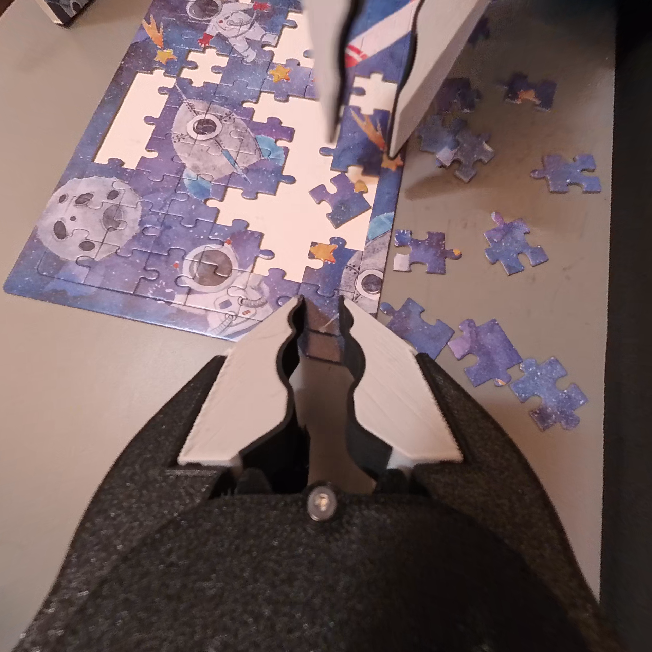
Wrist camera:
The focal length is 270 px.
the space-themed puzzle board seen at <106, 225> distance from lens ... 17.0 cm
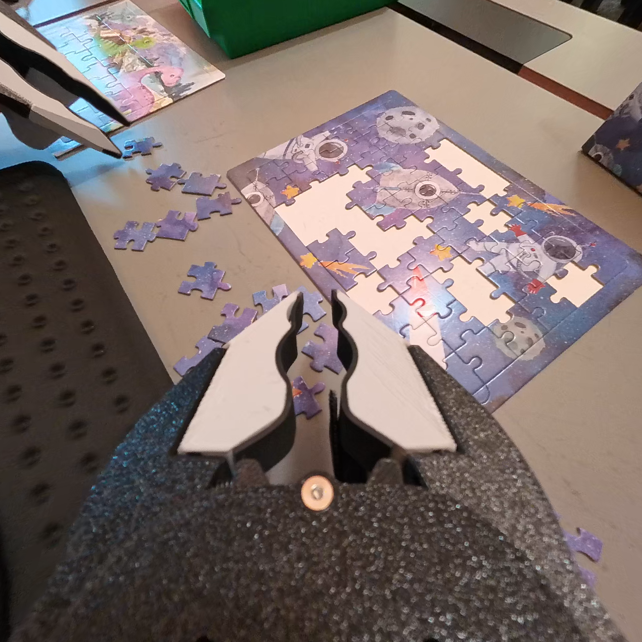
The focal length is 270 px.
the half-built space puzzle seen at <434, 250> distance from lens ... 21.8 cm
